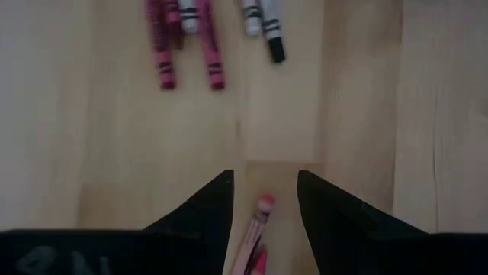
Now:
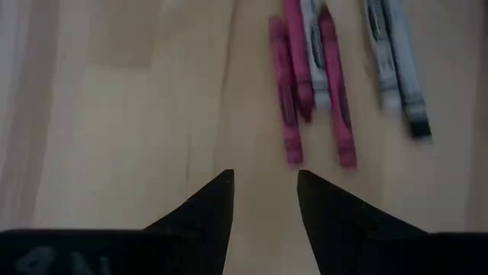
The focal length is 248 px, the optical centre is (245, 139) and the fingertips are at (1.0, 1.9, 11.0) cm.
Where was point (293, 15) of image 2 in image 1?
out of view
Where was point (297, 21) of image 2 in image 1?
out of view
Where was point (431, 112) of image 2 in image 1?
[287, 35]
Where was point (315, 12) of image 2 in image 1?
out of view
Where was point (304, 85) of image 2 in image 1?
[173, 13]
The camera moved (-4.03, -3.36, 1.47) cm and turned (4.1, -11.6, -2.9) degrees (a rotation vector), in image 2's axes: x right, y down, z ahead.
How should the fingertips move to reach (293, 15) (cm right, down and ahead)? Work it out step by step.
Same point in image 1: out of view, so can't triangulate
Depth ≈ 13.6 cm
Right of the camera = (x - centre x) · depth / focal length = (293 - 245) · 13.6 / 248 = 2.6 cm
Down from the camera = (y - centre y) · depth / focal length = (15 - 139) · 13.6 / 248 = -6.8 cm
Offset = (right, down, depth) - fingertips = (2.6, -6.8, 13.6) - (1.0, 1.9, 11.0) = (1.6, -8.7, 2.6) cm
If I closed now, would that point be between the fingertips? no
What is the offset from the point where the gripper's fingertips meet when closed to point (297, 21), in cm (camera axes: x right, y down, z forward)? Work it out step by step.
Same point in image 1: out of view, so can't triangulate
Depth ≈ 13.5 cm
Right of the camera = (x - centre x) · depth / focal length = (297 - 245) · 13.5 / 248 = 2.8 cm
Down from the camera = (y - centre y) · depth / focal length = (21 - 139) · 13.5 / 248 = -6.4 cm
Offset = (right, down, depth) - fingertips = (2.8, -6.4, 13.5) - (1.0, 1.9, 11.0) = (1.8, -8.3, 2.5) cm
If I closed now, would that point be between the fingertips? no
